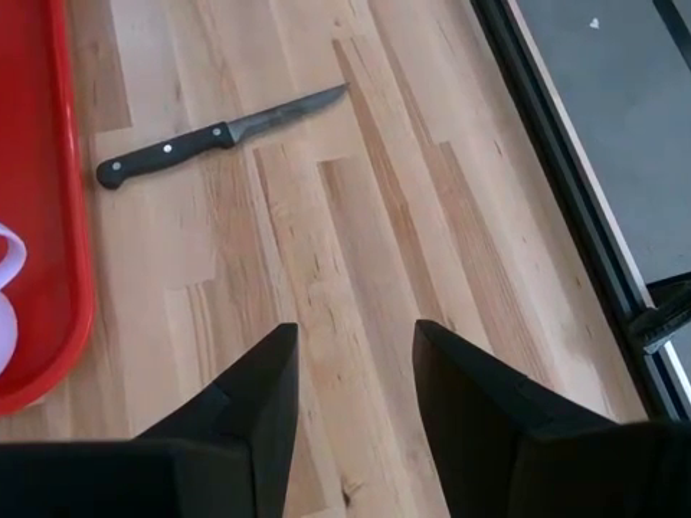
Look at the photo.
[INFO] the spot at (618, 202) z-depth: 56.6 in.
[INFO] the spot at (576, 294) distance from viewpoint: 14.7 in.
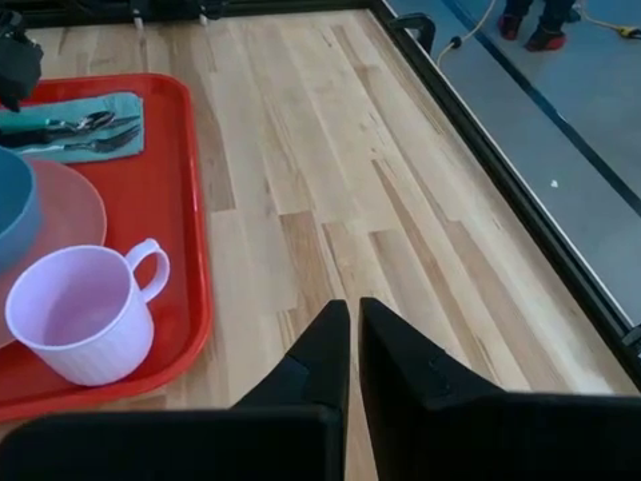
[INFO] the spot at (421, 293) z-depth: 17.3 in.
[INFO] the spot at (538, 265) distance from viewpoint: 18.6 in.
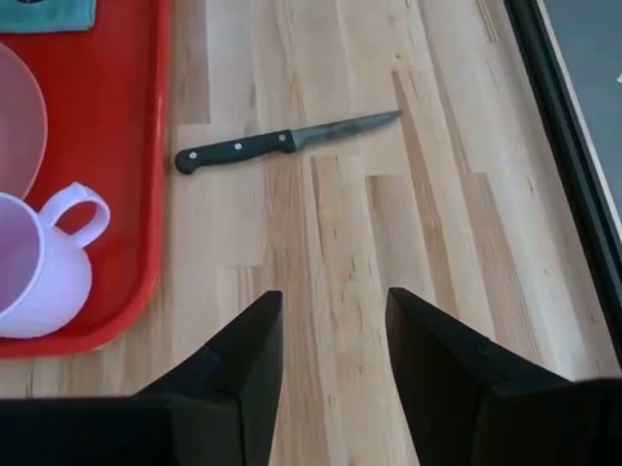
[INFO] the spot at (46, 249) z-depth: 9.6 in.
[INFO] the spot at (376, 168) distance from viewpoint: 15.1 in.
